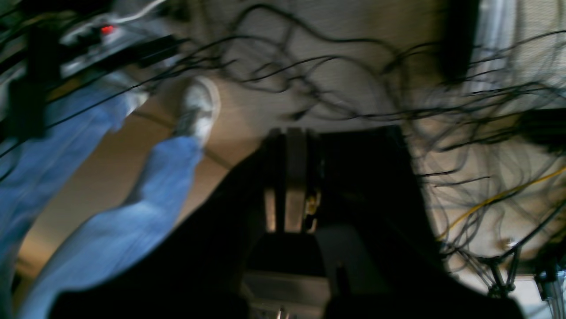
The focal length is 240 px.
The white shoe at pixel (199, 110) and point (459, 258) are 1.104 m apart.
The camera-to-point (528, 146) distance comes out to 0.651 m.
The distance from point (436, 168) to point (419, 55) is 0.372 m.
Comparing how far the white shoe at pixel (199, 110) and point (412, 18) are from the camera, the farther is the white shoe at pixel (199, 110).
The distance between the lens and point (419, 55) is 0.575 m.
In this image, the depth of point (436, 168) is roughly 0.769 m.
